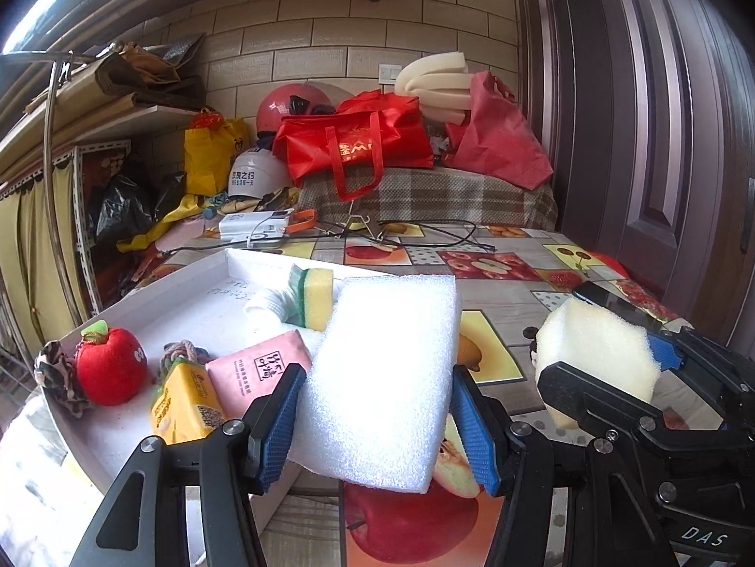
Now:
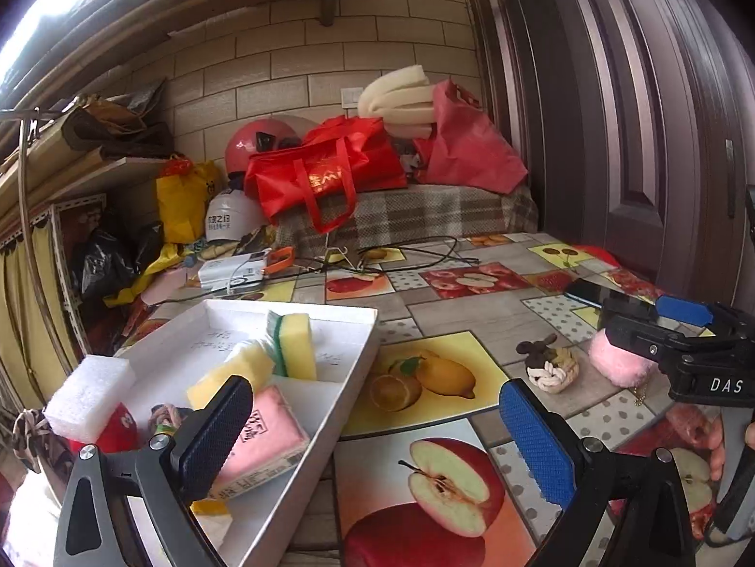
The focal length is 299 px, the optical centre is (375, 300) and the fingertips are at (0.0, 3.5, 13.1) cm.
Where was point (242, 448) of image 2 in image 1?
[260, 386]
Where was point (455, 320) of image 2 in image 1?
[467, 299]
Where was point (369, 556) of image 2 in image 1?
[367, 505]
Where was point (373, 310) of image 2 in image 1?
[394, 277]
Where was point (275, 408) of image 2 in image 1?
[295, 351]
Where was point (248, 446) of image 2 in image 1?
[266, 384]
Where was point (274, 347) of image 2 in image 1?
[295, 298]
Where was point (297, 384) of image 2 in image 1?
[313, 335]
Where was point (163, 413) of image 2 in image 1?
[178, 349]
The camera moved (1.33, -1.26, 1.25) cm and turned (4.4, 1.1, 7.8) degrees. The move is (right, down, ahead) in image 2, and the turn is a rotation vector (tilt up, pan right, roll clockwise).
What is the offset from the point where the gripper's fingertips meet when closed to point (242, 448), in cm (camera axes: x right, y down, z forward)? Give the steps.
Same point in image 1: (260, 386)
Lens distortion: too large to triangulate
Depth ≈ 14.4 cm
Right of the camera ≈ -7.6 cm
Down from the camera ≈ 8.6 cm
From the fingertips = (right, down, depth) − fingertips = (-7.6, 8.6, 14.4) − (0.0, 3.5, 13.1) = (-7.6, 5.1, 1.3) cm
Between the fingers? no
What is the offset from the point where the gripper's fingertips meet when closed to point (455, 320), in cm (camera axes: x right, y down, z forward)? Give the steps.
Same point in image 1: (467, 299)
Lens distortion: too large to triangulate
Depth ≈ 34.8 cm
Right of the camera ≈ 9.5 cm
Down from the camera ≈ 2.5 cm
From the fingertips = (right, down, depth) − fingertips = (9.5, 2.5, 34.8) − (0.0, 3.5, 13.1) = (9.5, -1.0, 21.7) cm
Between the fingers? no
